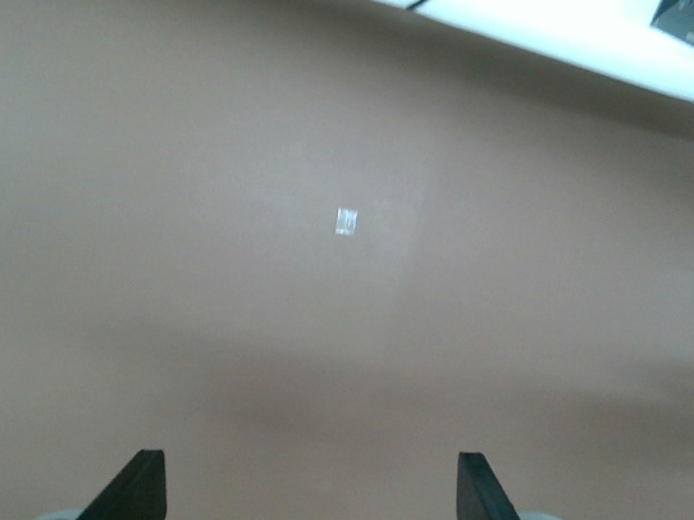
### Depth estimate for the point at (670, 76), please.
approximately 0.629 m

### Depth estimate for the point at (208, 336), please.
approximately 0.633 m

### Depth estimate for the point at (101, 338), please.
approximately 0.626 m

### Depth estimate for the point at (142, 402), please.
approximately 0.631 m

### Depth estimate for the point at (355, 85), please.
approximately 0.628 m

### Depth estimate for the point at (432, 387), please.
approximately 0.650 m

